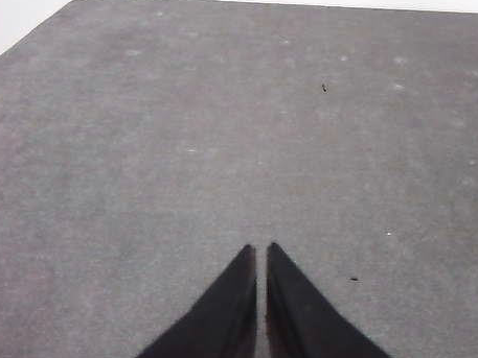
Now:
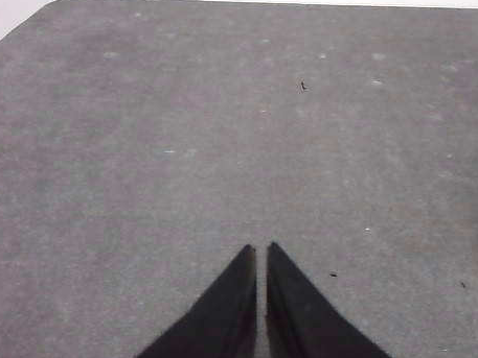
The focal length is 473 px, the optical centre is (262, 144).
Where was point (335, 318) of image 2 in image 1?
on the gripper
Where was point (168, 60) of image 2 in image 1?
[190, 59]
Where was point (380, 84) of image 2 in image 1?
[402, 88]
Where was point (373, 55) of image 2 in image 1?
[395, 59]
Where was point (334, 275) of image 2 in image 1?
[354, 279]
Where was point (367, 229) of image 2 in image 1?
[388, 233]
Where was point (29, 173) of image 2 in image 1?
[54, 168]
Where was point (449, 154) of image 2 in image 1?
[472, 161]
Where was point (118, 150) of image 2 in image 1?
[141, 148]
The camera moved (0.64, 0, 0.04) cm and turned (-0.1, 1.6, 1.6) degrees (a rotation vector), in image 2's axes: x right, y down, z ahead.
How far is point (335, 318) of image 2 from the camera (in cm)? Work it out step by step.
Match in image 1: it moves with the camera, so can't triangulate
Depth by eye ≈ 8.5 cm
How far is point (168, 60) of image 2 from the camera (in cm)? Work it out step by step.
Match in image 1: (190, 59)
Lens distortion: small
With the camera's turn undone = (190, 59) rotated by (0.1, -1.6, -1.6) degrees = (174, 60)
Parallax in x = 174 - 168 = 6 px, too small to triangulate
Depth by eye ≈ 51.6 cm
